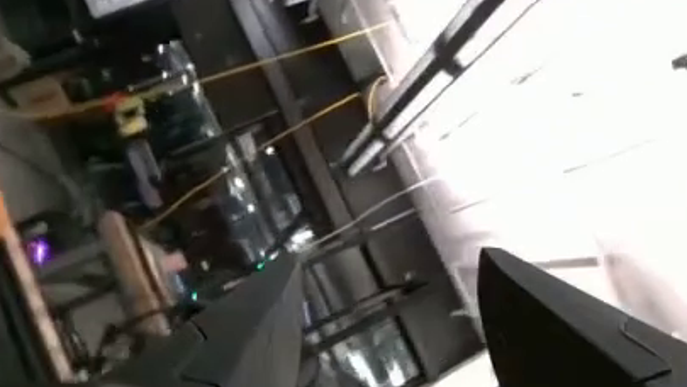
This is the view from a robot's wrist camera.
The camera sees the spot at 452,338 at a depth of 4.1 metres.
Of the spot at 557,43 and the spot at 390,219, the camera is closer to the spot at 557,43.
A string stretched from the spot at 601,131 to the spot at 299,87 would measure 2.7 metres.
